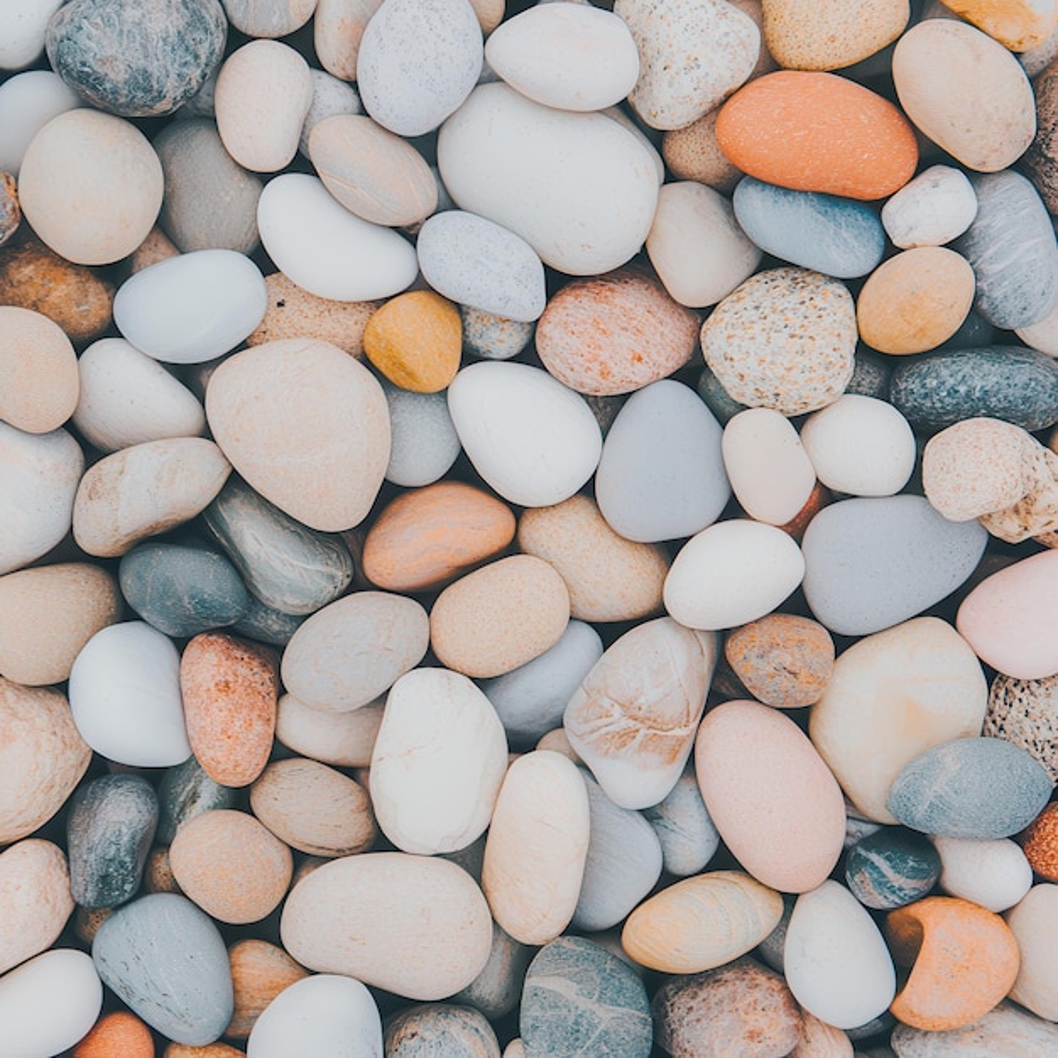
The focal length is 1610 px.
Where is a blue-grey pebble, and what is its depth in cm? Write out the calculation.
Pixel: (884, 561)
Endpoints: (803, 582), (987, 534)
Size in pixels = sqrt((987 - 803)^2 + (582 - 534)^2) = 190 px
Actual size: about 4.8 cm
Depth = focal length * actual size / size in pixels = 1610 * 4.8 / 190 = 40.7 cm
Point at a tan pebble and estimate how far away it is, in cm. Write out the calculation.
Pixel: (614, 333)
Endpoints: (536, 340), (698, 327)
Size in pixels = sqrt((698 - 536)^2 + (340 - 327)^2) = 163 px
Actual size: about 4.1 cm
Depth = focal length * actual size / size in pixels = 1610 * 4.1 / 163 = 40.5 cm
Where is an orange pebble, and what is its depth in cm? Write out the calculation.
Pixel: (818, 136)
Endpoints: (720, 114), (916, 158)
Size in pixels = sqrt((916 - 720)^2 + (158 - 114)^2) = 201 px
Actual size: about 4.8 cm
Depth = focal length * actual size / size in pixels = 1610 * 4.8 / 201 = 38.4 cm
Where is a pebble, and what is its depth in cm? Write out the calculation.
Pixel: (550, 179)
Endpoints: (445, 122), (648, 230)
Size in pixels = sqrt((648 - 445)^2 + (230 - 122)^2) = 230 px
Actual size: about 5.6 cm
Depth = focal length * actual size / size in pixels = 1610 * 5.6 / 230 = 39.2 cm
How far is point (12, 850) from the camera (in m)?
0.390
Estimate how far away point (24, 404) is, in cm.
38.0
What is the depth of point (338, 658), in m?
0.392
